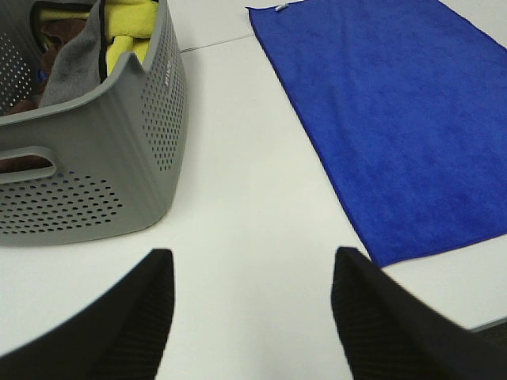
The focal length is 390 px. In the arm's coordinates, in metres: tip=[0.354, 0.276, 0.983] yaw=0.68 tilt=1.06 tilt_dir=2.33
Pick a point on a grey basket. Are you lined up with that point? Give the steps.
Grey basket: at (113, 142)
Spot straight below the gripper: below the picture
Error right in the picture ≈ -0.137 m
Error up in the picture ≈ 0.190 m
Picture right, in the arm's axes = (cos(yaw), sin(yaw)) = (cos(0.68), sin(0.68)) = (0.778, 0.629)
Picture up, in the arm's axes = (-sin(yaw), cos(yaw)) = (-0.629, 0.778)
Move = error right × picture right + error up × picture up = -0.137 × (0.778, 0.629) + 0.190 × (-0.629, 0.778) = (-0.226, 0.062) m
New position = tip + move = (0.354, 0.276) + (-0.226, 0.062) = (0.128, 0.338) m
Distance to move = √((-0.226)² + 0.062²) = 0.234 m
Lined up (within 0.02 m)? 0.234 ≥ 0.02, so no
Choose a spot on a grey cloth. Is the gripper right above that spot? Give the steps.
Grey cloth: at (74, 77)
Spot straight below the gripper: below the picture
Error right in the picture ≈ -0.232 m
Error up in the picture ≈ 0.338 m
Picture right, in the arm's axes = (cos(yaw), sin(yaw)) = (cos(0.68), sin(0.68)) = (0.778, 0.629)
Picture up, in the arm's axes = (-sin(yaw), cos(yaw)) = (-0.629, 0.778)
Move = error right × picture right + error up × picture up = -0.232 × (0.778, 0.629) + 0.338 × (-0.629, 0.778) = (-0.393, 0.117) m
New position = tip + move = (0.354, 0.276) + (-0.393, 0.117) = (-0.039, 0.393) m
Distance to move = √((-0.393)² + 0.117²) = 0.410 m
Lined up (within 0.02 m)? 0.410 ≥ 0.02, so no
